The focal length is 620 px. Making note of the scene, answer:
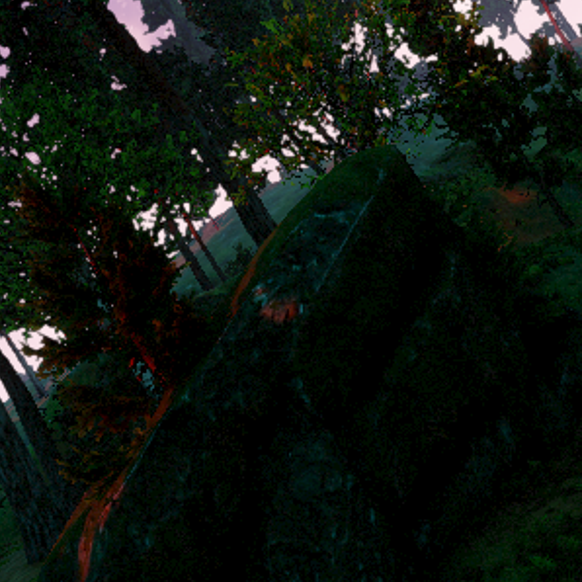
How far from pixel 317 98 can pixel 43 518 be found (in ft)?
48.8

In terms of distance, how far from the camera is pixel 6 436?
1974 cm

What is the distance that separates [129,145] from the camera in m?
23.4

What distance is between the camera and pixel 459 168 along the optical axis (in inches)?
2207

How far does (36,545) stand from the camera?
19.2 metres

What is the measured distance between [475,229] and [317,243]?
3.44 metres

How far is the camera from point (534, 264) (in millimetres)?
14724

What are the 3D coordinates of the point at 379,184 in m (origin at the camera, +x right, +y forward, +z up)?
(1.19, 8.38, 1.47)

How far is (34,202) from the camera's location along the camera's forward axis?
340 inches

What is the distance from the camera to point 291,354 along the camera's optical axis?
6.92 metres

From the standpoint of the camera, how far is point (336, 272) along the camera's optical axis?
7.14 m

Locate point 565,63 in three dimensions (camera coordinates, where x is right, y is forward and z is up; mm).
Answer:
(11540, 26000, 9701)

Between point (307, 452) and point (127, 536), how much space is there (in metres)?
2.10

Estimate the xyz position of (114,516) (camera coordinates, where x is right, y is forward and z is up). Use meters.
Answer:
(-1.95, 7.00, -2.44)

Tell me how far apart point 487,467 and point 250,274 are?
3645mm

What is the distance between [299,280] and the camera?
722 centimetres
